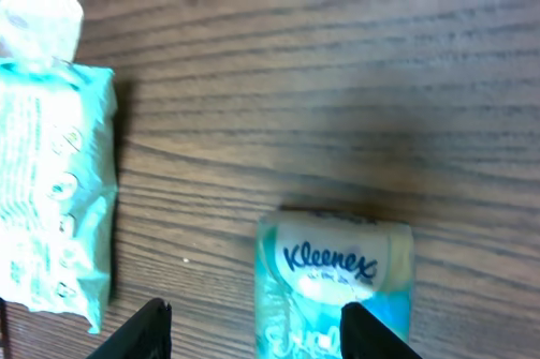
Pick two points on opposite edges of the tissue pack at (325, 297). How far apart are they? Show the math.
True size ≈ 5.3 cm
Edges: (254, 297), (411, 297)
Size in the image = 411 − 254 = 157 px
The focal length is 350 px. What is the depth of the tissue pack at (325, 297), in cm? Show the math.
Distance from the camera = focal length × true size / size in the image = 350 × 5.3 / 157 = 11.8 cm
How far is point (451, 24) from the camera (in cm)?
11.5
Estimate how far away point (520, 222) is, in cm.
11.8
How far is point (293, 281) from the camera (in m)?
0.116
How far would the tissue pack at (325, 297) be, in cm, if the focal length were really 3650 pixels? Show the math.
Distance from the camera = focal length × true size / size in the image = 3650 × 5.3 / 157 = 123.2 cm
